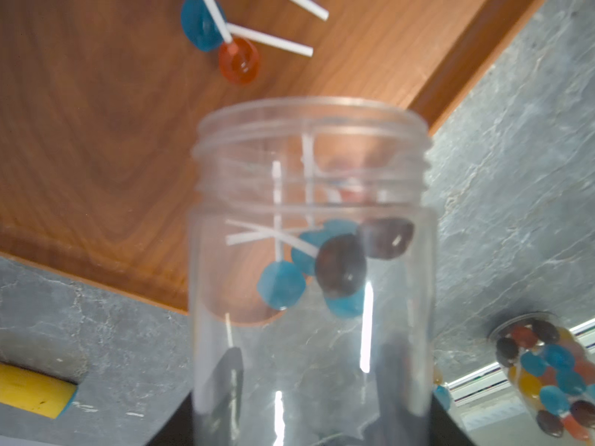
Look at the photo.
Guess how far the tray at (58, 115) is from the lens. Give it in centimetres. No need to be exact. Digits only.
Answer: 11
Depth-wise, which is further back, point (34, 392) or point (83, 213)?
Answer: point (34, 392)
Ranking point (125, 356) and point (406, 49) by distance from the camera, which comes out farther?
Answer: point (125, 356)
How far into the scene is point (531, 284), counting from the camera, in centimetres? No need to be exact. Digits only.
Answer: 17
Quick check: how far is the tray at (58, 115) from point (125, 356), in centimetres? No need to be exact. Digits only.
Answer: 19
